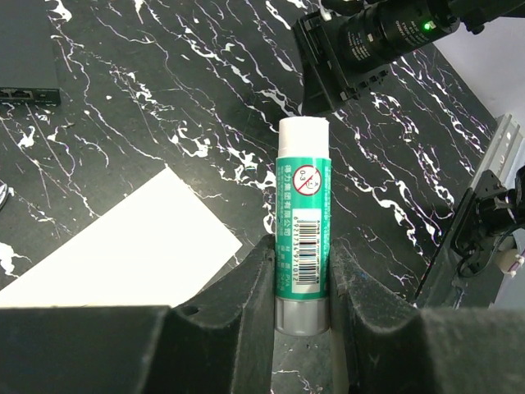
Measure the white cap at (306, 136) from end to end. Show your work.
Actual size: about 1.7 cm
Edges: (279, 136), (328, 137)
Size in the image = sqrt((328 - 279)^2 + (137 - 136)^2) = 49 px
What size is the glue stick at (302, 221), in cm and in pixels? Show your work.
Actual size: about 7.3 cm
Edges: (302, 335), (303, 117)
Size in the image = sqrt((303 - 302)^2 + (335 - 117)^2) = 218 px
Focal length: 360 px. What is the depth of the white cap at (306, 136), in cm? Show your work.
Depth = focal length * actual size / size in the image = 360 * 1.7 / 49 = 12.5 cm
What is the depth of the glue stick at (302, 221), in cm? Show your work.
Depth = focal length * actual size / size in the image = 360 * 7.3 / 218 = 12.1 cm
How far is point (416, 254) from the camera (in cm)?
49.4
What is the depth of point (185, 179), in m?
0.365
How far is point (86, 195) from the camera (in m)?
0.315
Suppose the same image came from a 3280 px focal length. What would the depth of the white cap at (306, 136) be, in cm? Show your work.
Depth = focal length * actual size / size in the image = 3280 * 1.7 / 49 = 113.8 cm
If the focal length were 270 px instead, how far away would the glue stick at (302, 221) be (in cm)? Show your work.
Depth = focal length * actual size / size in the image = 270 * 7.3 / 218 = 9.0 cm
